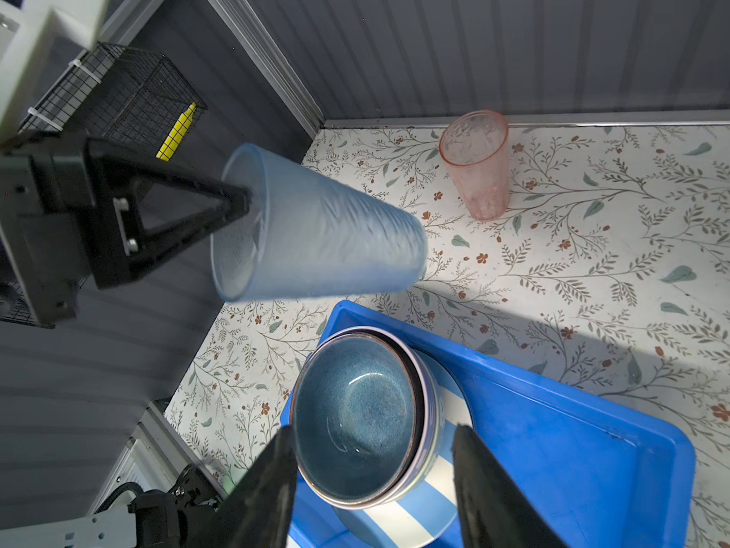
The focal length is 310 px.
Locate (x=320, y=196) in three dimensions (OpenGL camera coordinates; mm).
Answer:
(-26, 42, -177)

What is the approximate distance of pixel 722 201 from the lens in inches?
13.34

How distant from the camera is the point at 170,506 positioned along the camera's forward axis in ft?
1.368

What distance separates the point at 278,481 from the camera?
0.071m

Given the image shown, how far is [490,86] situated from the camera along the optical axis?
524 mm

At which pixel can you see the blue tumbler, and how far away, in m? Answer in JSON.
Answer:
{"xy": [329, 242], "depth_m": 0.184}

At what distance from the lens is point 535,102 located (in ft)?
1.677

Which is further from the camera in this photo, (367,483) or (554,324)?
(554,324)

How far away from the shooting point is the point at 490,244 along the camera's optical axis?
0.455 metres

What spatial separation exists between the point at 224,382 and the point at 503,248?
0.549m

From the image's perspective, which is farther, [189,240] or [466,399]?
[466,399]

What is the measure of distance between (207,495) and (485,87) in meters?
0.796

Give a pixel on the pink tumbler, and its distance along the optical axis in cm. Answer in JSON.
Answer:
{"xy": [476, 165], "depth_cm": 35.6}

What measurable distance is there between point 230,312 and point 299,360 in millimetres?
229

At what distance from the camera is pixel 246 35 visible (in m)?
0.643

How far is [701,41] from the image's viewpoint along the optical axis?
0.346 m

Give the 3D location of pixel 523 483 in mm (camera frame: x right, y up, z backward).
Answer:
(171, -210, -328)

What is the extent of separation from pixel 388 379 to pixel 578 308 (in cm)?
24.8

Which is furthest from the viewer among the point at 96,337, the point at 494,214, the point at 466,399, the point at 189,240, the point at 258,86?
the point at 258,86
